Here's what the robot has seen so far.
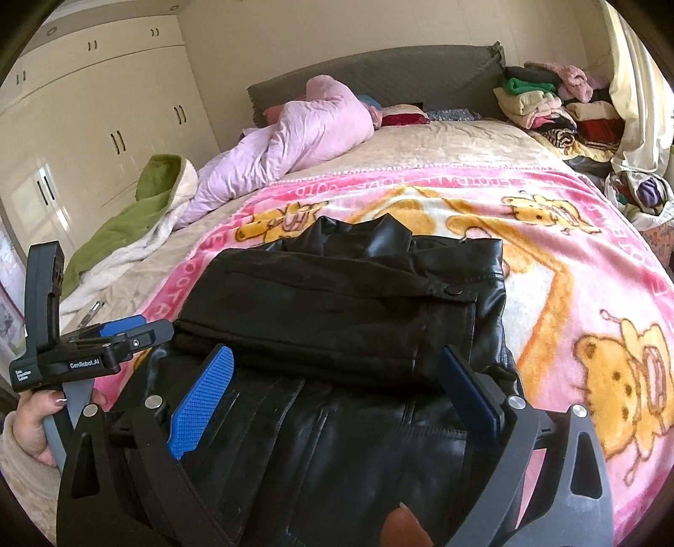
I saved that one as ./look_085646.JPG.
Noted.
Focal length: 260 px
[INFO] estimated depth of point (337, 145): 0.973 m
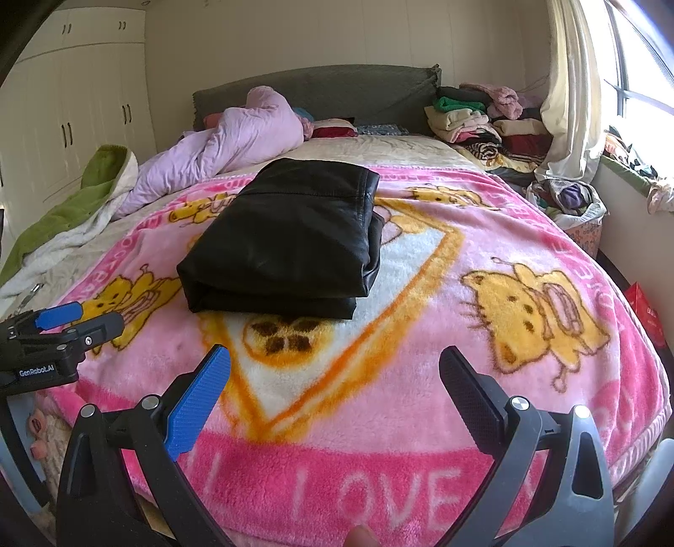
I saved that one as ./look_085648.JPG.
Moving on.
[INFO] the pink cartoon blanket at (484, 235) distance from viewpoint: 0.377 m
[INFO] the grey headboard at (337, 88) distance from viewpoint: 1.628 m
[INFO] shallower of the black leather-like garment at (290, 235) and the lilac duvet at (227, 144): the black leather-like garment
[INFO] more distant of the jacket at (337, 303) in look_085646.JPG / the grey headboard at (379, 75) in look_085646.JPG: the grey headboard
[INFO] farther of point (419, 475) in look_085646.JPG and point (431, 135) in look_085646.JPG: point (431, 135) in look_085646.JPG
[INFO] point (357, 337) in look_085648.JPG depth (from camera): 0.232 m
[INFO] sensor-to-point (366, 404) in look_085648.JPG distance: 0.182 m
